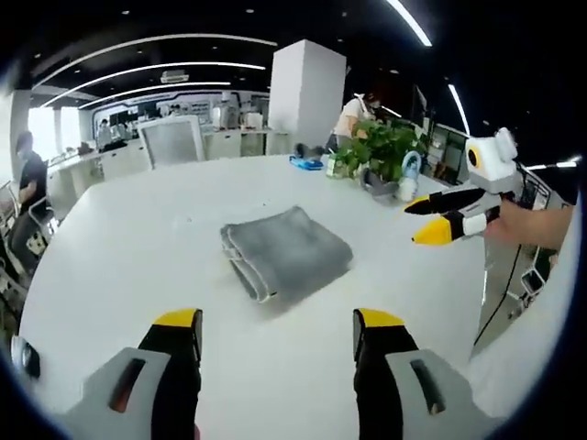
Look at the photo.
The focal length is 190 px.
Q: which is nearer, the plant near x=378, y=146 or the point at x=226, y=92
A: The plant near x=378, y=146
Q: Compared with the point at x=273, y=90, is the white table near x=120, y=239 closer to the camera? Answer yes or no.
A: Yes
Q: whats closer to the camera the point at x=276, y=301 or the point at x=157, y=245
A: The point at x=276, y=301
Q: Depth estimate for the point at x=325, y=273, please.
A: ~31.1 centimetres
Q: What's the distance to the point at x=292, y=186 from the camera position?
A: ~67.2 centimetres
Q: If I'm looking through this camera, how far away is the point at x=334, y=350?
A: ~19.5 centimetres
